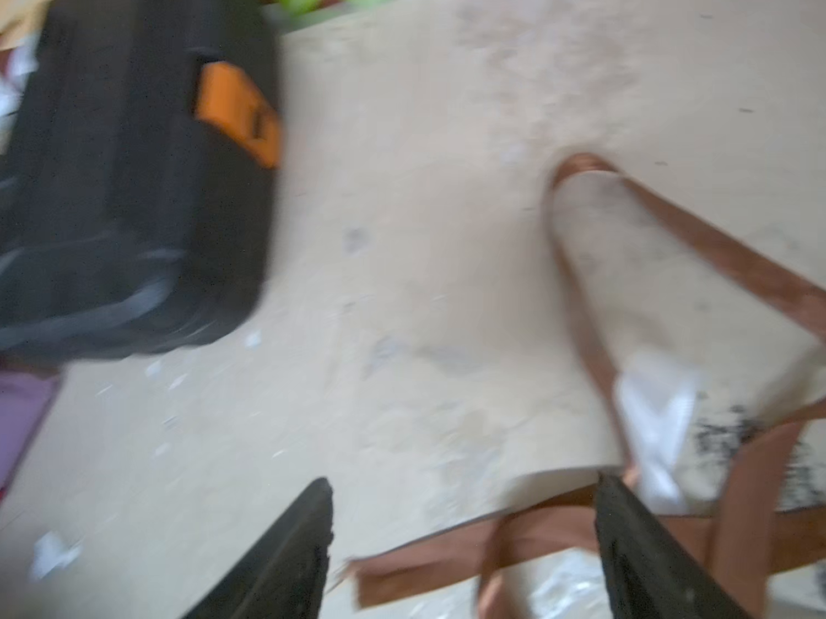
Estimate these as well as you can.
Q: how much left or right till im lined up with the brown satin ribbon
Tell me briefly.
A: 12.1 cm to the right, more or less.
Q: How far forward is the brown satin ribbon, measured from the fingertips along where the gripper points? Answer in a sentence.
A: The brown satin ribbon is 3.3 cm ahead.
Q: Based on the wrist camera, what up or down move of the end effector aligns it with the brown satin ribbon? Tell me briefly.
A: Should be 7.0 cm down.
